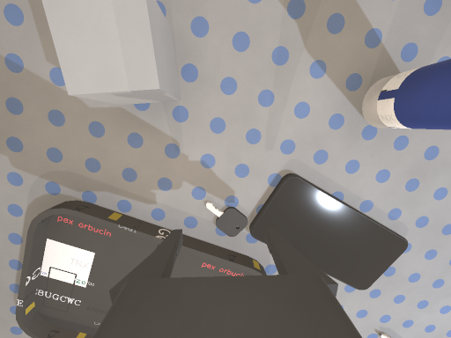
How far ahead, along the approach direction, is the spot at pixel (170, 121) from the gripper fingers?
0.035 m
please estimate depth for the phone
0.174 m
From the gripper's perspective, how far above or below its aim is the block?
0.125 m up
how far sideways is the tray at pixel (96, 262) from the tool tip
0.136 m to the left
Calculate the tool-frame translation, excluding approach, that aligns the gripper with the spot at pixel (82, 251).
0.148 m to the left and 0.041 m down
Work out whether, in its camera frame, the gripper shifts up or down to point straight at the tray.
Down
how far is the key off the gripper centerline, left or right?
0.006 m to the right
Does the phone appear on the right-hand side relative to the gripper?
Yes
